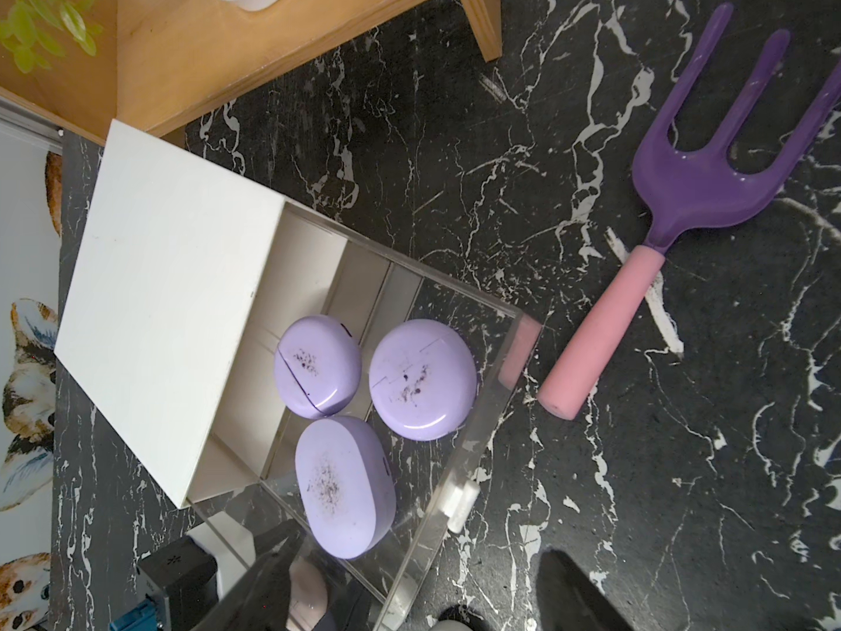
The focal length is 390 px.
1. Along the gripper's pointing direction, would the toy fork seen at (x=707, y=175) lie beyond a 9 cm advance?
yes
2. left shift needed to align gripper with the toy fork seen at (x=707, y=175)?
no
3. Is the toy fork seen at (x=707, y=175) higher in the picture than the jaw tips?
yes
